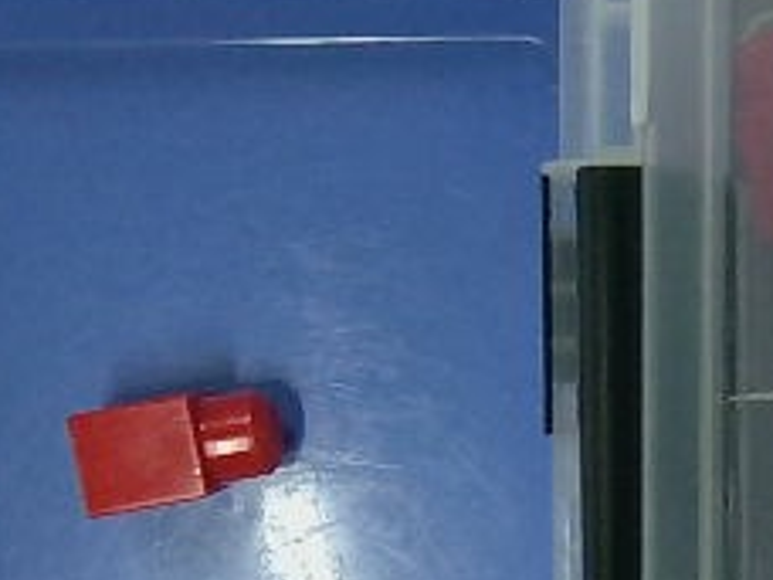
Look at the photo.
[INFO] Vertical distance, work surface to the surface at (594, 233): 176 millimeters
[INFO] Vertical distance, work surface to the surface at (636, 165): 176 millimeters
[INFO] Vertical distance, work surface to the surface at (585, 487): 173 millimeters
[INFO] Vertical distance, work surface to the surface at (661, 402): 172 millimeters
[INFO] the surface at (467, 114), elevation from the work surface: 0 millimeters
